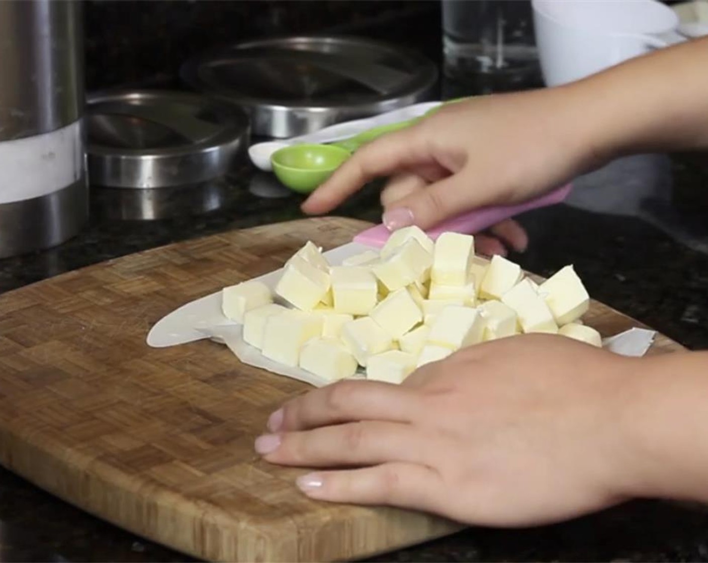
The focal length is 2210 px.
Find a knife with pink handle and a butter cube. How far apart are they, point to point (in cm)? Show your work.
Knife with pink handle: at (468, 218), depth ~ 103.8 cm
Butter cube: at (565, 295), depth ~ 94.8 cm
Gap in the image plane ~ 5.1 cm
Depth gap = 103.8 - 94.8 = 9.0 cm
Total distance = sqrt(gap in the image plane**2 + depth gap**2) = sqrt(5.1**2 + 9.0**2) = 10.3 cm
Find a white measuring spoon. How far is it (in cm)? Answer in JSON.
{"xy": [336, 132], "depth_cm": 119.5}
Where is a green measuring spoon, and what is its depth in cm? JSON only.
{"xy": [329, 156], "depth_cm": 115.6}
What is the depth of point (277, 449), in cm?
85.1
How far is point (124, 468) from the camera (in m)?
0.844
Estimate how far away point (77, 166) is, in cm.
106.1
